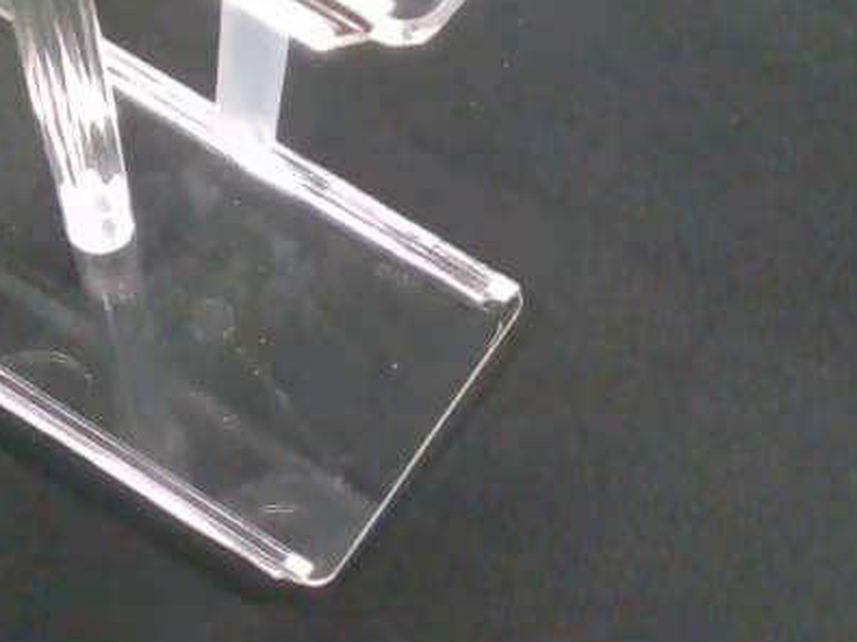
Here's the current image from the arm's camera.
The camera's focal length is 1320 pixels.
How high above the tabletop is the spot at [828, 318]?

Its height is 0.0 cm.

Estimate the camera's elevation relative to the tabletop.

It's 30.5 cm up.

